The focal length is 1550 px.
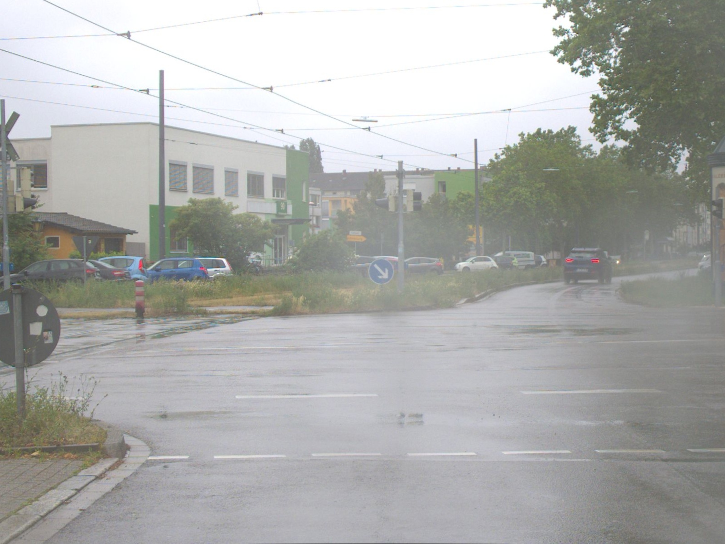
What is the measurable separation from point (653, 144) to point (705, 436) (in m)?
47.3

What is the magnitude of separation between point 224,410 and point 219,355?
20.6 feet

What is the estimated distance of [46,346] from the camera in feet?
37.9

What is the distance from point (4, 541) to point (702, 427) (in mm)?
7107

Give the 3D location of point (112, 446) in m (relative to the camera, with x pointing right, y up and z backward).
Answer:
(-1.76, -1.22, -10.96)

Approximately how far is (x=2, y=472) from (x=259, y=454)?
77.3 inches

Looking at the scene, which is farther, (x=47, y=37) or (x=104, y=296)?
(x=104, y=296)

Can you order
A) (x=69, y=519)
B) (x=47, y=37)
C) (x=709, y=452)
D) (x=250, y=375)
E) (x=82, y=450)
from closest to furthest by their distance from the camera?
(x=69, y=519) → (x=47, y=37) → (x=82, y=450) → (x=709, y=452) → (x=250, y=375)

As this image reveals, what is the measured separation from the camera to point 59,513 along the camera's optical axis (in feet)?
28.8

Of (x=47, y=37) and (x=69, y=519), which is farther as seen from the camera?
(x=47, y=37)

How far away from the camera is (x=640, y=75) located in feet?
172

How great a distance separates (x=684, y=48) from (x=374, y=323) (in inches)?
949

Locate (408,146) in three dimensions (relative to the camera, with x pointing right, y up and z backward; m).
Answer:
(1.08, 2.90, -36.01)

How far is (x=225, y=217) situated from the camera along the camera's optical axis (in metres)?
77.0

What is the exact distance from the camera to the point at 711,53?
159 ft

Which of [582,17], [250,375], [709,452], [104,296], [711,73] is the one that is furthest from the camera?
[582,17]

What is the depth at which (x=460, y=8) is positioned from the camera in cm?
3565

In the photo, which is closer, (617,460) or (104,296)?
(617,460)

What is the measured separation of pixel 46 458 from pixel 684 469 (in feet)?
14.4

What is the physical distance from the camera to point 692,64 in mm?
49166

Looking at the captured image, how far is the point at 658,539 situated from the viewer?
7975 millimetres

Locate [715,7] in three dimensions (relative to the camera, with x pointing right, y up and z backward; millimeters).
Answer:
(11146, 8275, -48952)

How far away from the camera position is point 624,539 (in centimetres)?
804
